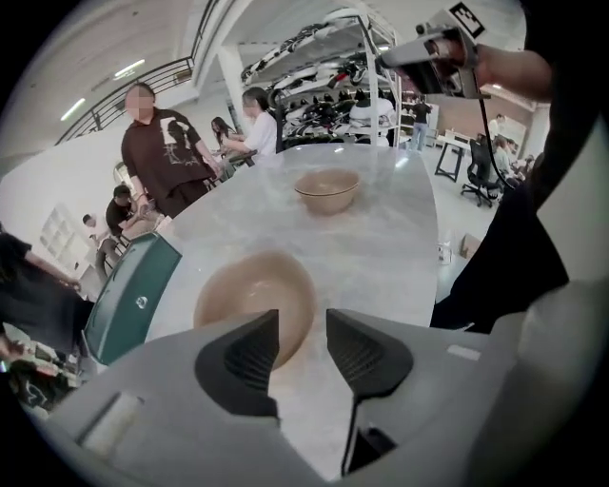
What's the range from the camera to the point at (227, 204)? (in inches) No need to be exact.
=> Around 15 in.
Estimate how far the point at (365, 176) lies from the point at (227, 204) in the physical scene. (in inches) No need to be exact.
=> Around 15 in.
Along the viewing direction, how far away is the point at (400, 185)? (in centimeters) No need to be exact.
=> Around 28 cm.
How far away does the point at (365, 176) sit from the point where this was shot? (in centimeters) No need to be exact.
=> Around 34 cm.
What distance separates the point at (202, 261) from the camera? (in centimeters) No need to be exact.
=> Around 24 cm.
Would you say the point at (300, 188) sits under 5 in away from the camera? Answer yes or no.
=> No.
